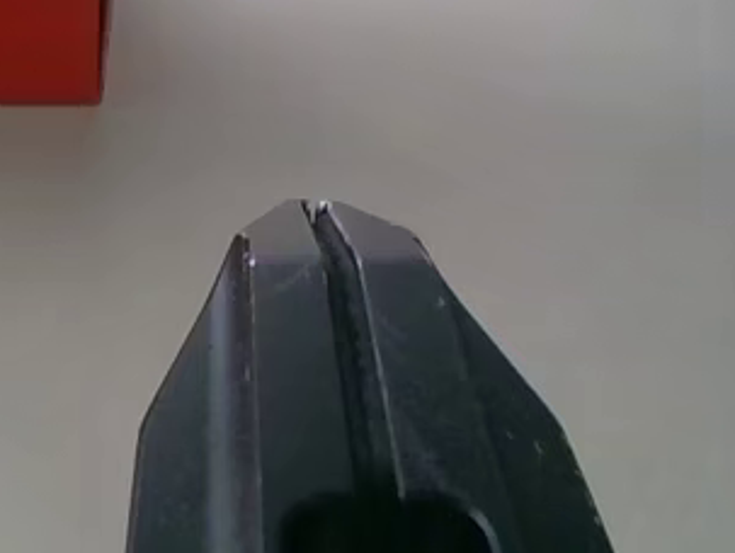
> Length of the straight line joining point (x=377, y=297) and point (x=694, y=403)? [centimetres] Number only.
13
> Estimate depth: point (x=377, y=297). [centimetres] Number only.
7
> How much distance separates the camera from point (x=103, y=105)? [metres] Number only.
0.21
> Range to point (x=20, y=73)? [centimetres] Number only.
20
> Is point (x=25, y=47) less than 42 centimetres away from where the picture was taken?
yes
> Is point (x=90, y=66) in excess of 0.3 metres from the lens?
no
